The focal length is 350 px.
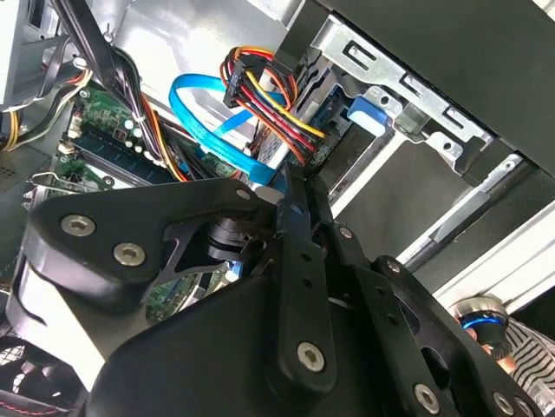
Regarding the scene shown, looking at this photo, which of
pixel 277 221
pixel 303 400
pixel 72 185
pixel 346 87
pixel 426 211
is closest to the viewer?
pixel 303 400

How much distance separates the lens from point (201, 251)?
10.9 centimetres

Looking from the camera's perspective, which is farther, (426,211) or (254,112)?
(426,211)

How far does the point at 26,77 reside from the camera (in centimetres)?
21.2

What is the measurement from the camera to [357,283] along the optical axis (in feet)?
0.320

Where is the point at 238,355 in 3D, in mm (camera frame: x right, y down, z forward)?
(-7, 29, 67)

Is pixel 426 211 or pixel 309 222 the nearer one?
pixel 309 222

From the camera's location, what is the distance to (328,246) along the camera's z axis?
0.412 ft

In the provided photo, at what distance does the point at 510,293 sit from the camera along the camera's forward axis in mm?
407

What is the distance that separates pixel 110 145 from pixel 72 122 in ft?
0.126

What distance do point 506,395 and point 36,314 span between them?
0.369ft

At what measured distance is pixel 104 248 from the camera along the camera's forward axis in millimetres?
71

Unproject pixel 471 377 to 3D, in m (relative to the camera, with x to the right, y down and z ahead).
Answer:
(0.050, 0.044, 0.087)

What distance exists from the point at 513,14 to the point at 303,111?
3.29 inches

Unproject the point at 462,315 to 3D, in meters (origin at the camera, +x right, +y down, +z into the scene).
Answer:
(0.224, 0.132, 0.410)

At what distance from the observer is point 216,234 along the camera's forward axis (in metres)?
0.110

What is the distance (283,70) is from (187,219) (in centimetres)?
6.9

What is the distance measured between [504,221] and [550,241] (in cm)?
28.8

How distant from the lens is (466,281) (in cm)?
40.3

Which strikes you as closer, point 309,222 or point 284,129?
point 309,222

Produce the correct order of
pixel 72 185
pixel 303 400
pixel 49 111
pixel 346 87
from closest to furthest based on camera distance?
pixel 303 400 < pixel 346 87 < pixel 49 111 < pixel 72 185

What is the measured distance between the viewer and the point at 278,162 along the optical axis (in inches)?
6.71

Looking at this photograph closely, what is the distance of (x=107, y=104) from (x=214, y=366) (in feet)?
0.956
